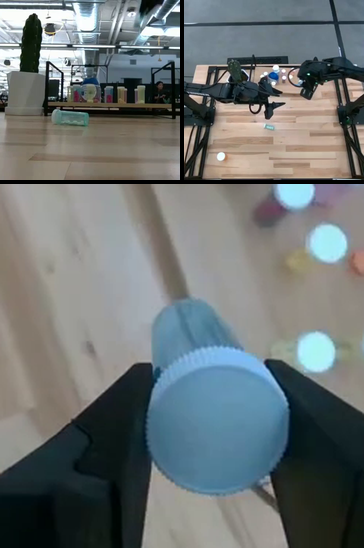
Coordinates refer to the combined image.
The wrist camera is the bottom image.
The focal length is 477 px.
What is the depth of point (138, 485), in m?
0.088
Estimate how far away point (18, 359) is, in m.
0.394
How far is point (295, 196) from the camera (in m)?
0.325
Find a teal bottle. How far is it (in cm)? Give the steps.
Position in the image: (198, 388)
Opposite edges: (151, 394), (286, 401)
Size in the image = √((286 − 151)² + (401 − 394)²) = 135 px
Physical size ≈ 2.4 cm
Depth = focal length × physical size / size in the image = 477 × 2.4 / 135 = 8.5 cm
